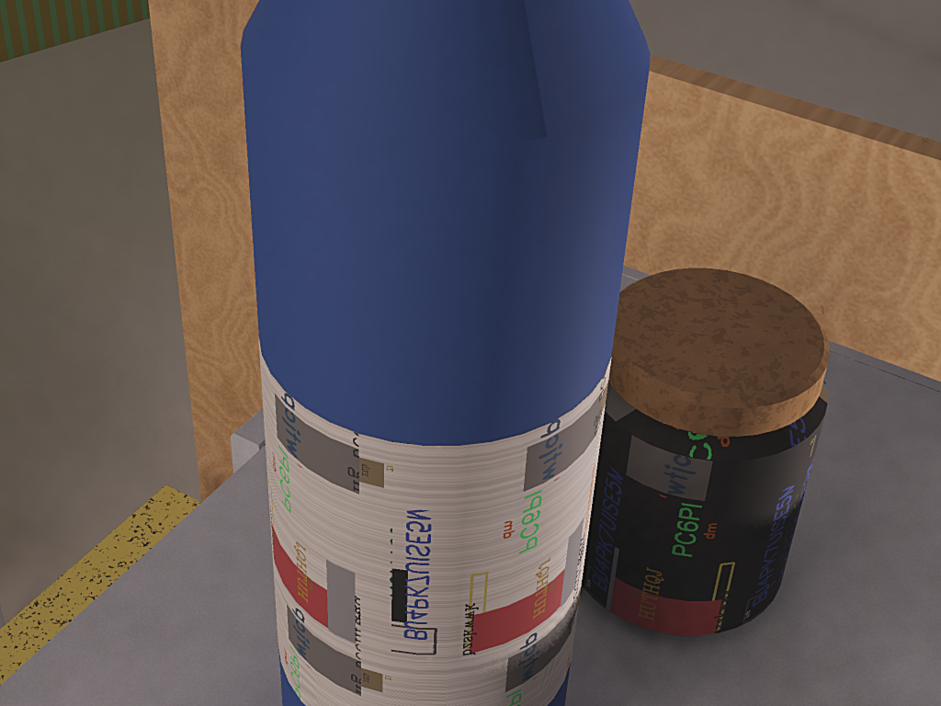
How long would a straight line from the jar near 703,449 to the surface at 515,535 be? 0.100 metres.
For this photo, is the surface at 198,187 or the jar near 703,449 closer to the camera? The jar near 703,449.
the depth at the surface at 101,288? 3.050 metres.
